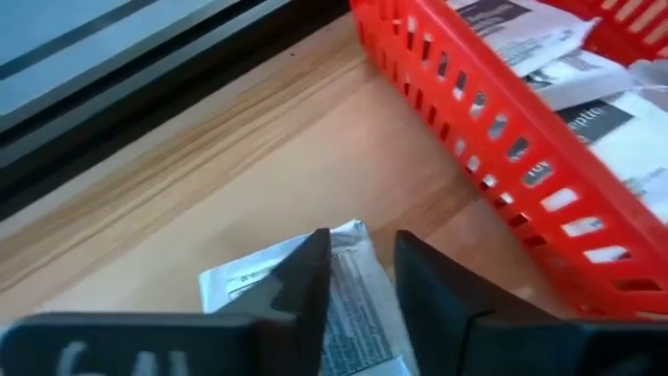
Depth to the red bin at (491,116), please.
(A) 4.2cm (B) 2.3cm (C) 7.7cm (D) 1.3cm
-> (C)
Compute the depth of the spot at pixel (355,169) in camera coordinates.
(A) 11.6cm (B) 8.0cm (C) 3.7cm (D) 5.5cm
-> (A)
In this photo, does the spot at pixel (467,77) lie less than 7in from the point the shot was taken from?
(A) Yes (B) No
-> (A)
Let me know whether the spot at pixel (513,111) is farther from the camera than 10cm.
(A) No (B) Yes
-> (A)
